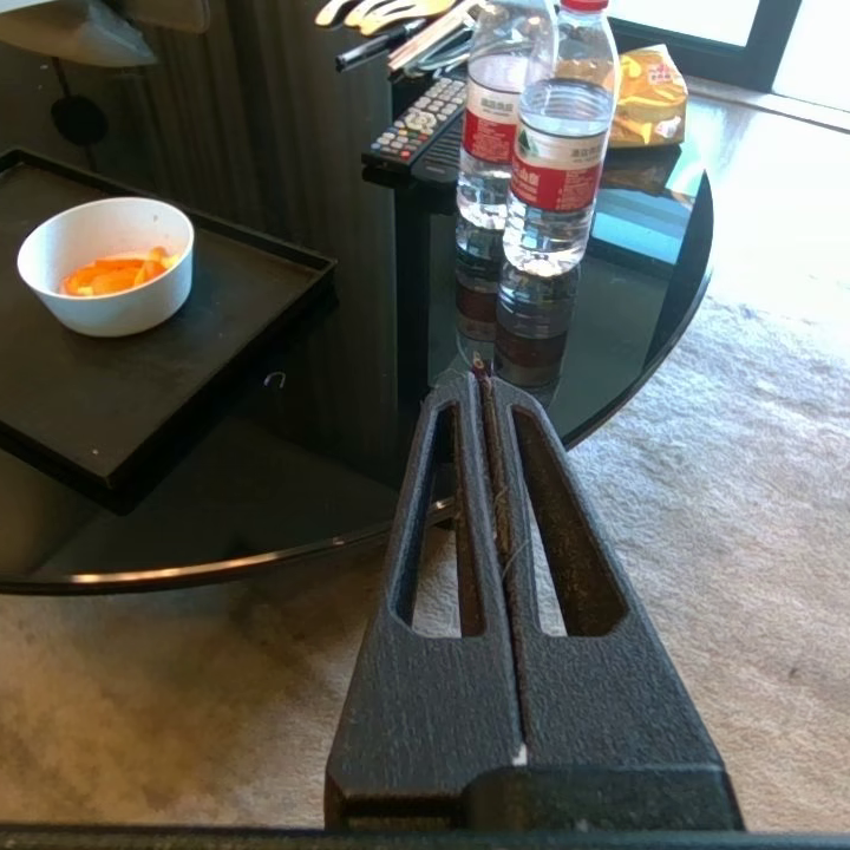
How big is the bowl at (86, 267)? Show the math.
Actual size ~ 12.2 cm
Edge pixels: (18, 267), (193, 267)
Apparent size = 193 - 18 = 175 px
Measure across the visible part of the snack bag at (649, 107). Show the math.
Actual size ~ 10.1 cm
Edge pixels: (646, 147), (656, 46)
Apparent size = sqrt((656 - 646)**2 + (147 - 46)**2) = 101 px
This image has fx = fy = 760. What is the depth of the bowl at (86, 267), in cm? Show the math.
Distance from the camera = focal length * actual size / apparent size = 760 * 12.2 / 175 = 53.0 cm
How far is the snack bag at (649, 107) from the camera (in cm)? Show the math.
Distance from the camera = focal length * actual size / apparent size = 760 * 10.1 / 101 = 76.0 cm
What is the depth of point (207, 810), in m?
0.734
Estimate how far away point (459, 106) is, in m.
0.743
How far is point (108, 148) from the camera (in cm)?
72.5
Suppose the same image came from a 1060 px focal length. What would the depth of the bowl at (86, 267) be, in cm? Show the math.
Distance from the camera = focal length * actual size / apparent size = 1060 * 12.2 / 175 = 73.9 cm
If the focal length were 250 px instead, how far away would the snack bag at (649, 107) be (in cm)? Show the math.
Distance from the camera = focal length * actual size / apparent size = 250 * 10.1 / 101 = 25.0 cm
